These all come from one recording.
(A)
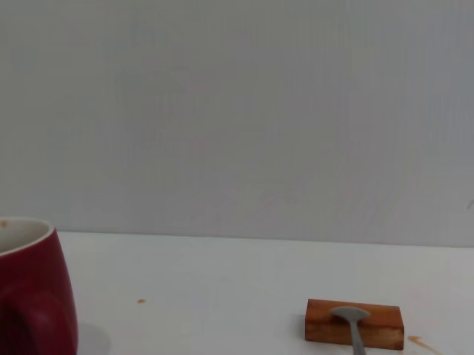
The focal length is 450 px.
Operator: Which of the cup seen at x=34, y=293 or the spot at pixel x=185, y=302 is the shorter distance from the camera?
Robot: cup seen at x=34, y=293
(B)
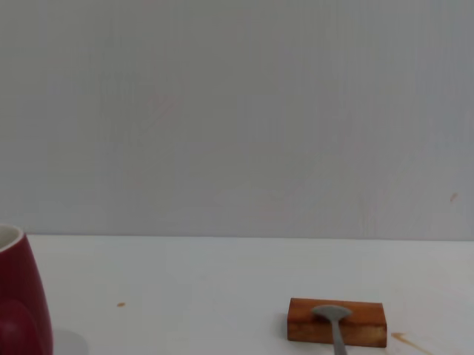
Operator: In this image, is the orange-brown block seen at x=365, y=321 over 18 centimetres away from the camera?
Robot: yes
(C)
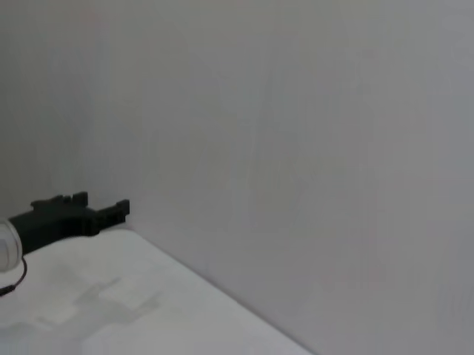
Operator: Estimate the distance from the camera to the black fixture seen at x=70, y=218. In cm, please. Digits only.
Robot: 48.7
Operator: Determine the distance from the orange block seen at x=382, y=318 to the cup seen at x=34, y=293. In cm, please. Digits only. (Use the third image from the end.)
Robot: 21.1
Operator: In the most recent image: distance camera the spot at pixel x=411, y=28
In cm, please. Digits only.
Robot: 41.4
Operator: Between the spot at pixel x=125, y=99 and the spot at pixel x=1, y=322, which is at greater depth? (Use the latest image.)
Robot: spot at pixel x=125, y=99
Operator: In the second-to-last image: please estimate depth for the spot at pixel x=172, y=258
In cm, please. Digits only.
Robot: 44.1
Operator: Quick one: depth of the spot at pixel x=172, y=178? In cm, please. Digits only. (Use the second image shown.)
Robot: 48.7
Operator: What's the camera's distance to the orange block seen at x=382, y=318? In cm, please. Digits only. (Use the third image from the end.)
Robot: 29.6
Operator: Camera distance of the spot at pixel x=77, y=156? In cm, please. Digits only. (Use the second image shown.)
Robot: 49.4
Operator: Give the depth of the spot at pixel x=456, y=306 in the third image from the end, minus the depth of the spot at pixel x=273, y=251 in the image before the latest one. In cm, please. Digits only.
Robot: -10.7
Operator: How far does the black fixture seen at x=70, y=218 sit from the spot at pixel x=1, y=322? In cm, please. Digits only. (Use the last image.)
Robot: 17.1
